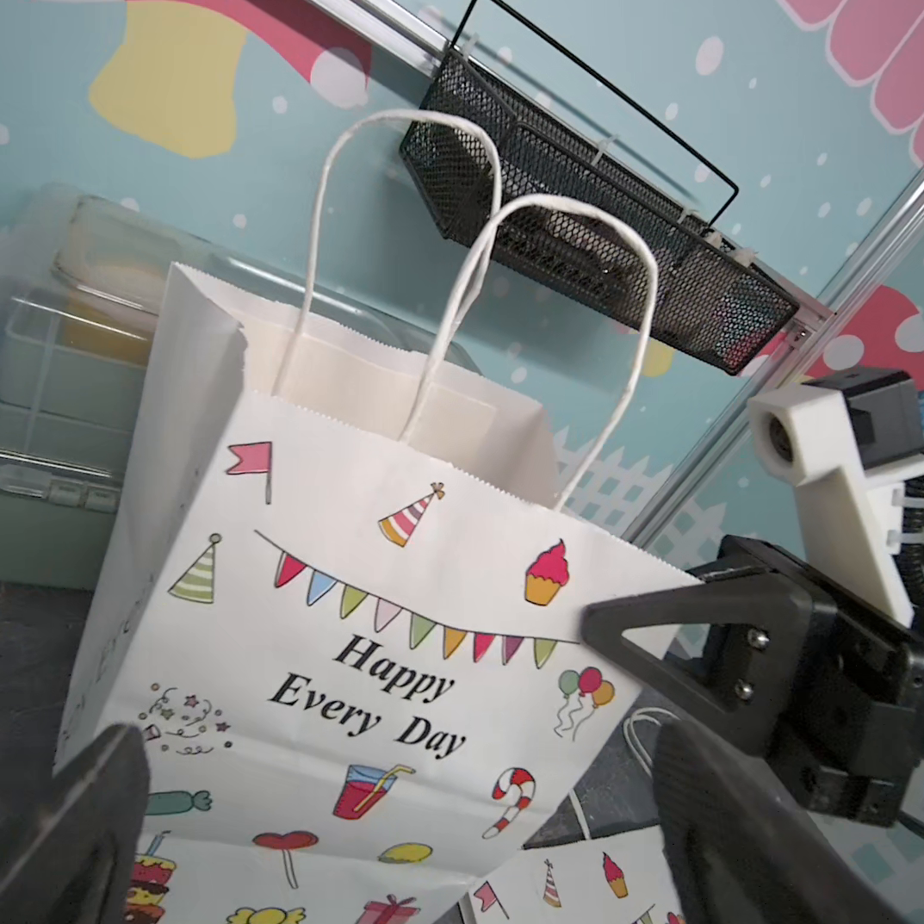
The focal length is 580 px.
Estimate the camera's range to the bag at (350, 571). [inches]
7.7

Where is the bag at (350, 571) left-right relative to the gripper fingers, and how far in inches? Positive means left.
+0.5

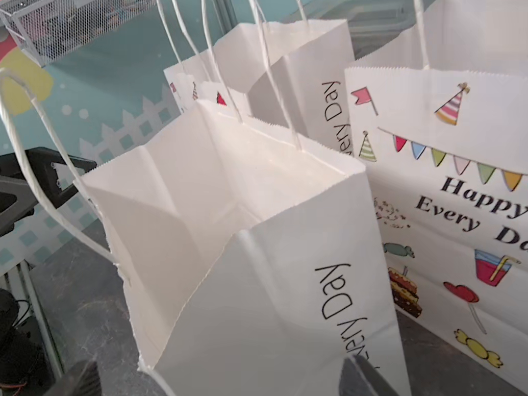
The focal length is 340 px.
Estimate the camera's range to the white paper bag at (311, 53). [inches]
13.8

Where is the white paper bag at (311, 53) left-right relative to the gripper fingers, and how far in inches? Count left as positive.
-3.7

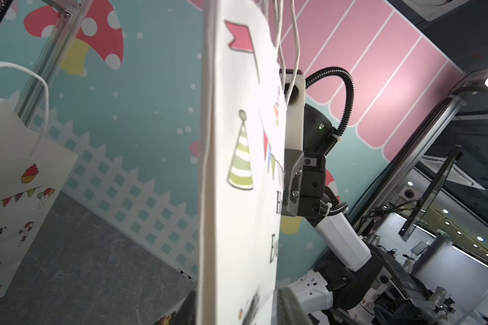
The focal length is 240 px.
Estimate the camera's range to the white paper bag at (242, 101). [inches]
3.2

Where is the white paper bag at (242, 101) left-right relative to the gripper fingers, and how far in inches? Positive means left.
-0.1

